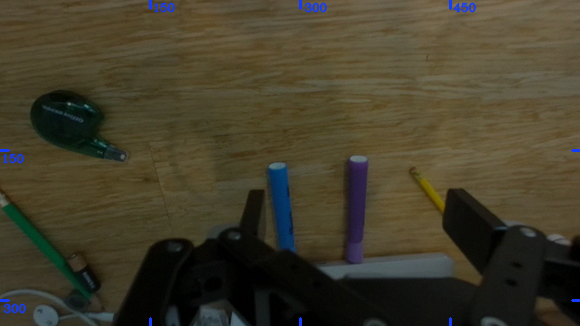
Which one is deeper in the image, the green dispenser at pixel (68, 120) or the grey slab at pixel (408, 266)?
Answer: the grey slab
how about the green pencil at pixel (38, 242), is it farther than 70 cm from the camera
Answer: no
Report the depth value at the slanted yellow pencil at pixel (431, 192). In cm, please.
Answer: 33.0 cm
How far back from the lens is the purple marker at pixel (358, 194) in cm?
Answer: 32.1 cm
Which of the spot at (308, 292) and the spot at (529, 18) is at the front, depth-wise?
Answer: the spot at (308, 292)
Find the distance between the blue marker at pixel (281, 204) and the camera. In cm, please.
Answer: 32.2 cm
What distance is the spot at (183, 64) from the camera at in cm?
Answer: 29.0 cm
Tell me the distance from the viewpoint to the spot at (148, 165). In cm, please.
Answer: 32.6 cm
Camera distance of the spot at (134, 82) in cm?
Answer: 29.6 cm
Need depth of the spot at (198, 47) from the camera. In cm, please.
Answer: 28.5 cm
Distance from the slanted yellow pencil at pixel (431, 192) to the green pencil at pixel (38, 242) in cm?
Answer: 40.8 cm
